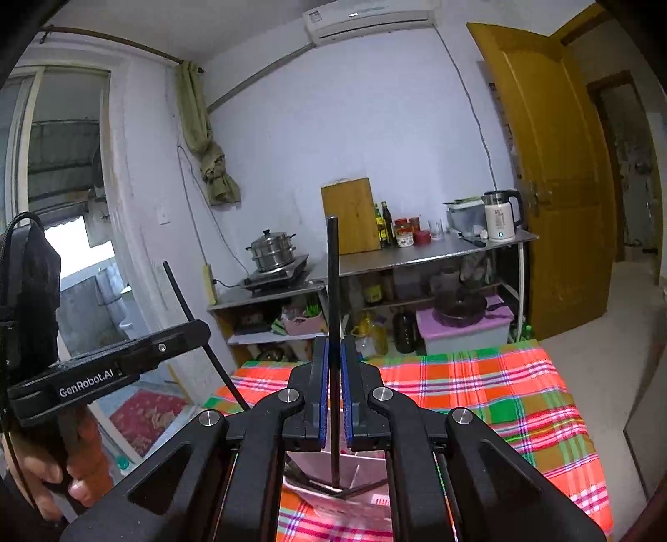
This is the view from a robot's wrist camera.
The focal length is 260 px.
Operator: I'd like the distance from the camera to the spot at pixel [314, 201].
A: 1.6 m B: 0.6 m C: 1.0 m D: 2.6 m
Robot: A
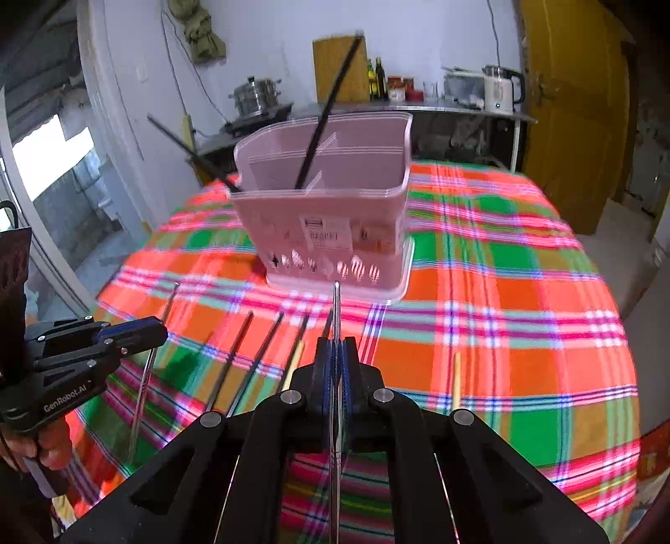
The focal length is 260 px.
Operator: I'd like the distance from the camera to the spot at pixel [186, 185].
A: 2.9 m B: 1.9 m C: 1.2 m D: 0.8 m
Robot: C
